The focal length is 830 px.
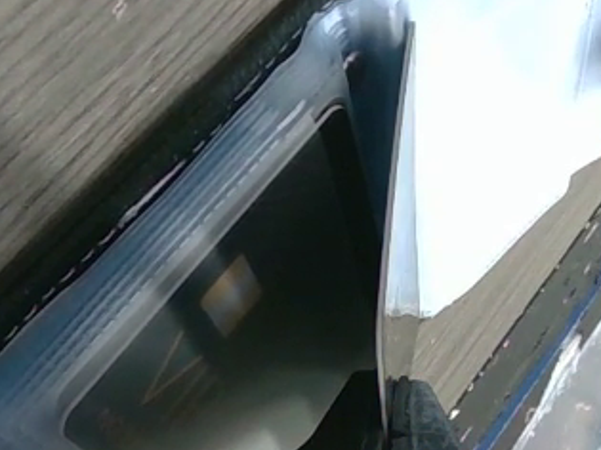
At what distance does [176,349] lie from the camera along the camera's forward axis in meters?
0.110

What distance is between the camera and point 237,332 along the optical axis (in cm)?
12.0

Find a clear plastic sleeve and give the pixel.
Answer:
(504,52)

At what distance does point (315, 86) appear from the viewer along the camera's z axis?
0.116m

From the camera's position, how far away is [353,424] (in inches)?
4.33

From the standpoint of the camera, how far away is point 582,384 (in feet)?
1.430

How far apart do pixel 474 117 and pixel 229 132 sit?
0.061 metres

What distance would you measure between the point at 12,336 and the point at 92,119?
0.026m

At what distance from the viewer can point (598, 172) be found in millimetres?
272

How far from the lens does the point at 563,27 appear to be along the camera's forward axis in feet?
0.525

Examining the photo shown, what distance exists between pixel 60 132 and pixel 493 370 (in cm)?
22.2

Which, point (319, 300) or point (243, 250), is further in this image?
point (319, 300)

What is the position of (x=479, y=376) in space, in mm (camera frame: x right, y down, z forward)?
(62, 52, 276)

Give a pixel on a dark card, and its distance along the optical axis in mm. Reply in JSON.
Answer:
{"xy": [220, 330], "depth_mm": 116}

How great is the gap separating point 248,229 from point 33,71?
3.7 cm

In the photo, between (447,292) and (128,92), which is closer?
(128,92)

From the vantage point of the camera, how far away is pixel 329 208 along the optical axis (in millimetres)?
127

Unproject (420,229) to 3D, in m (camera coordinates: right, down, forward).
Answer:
(0.024, 0.001, 0.158)

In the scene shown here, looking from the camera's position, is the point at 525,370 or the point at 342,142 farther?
the point at 525,370
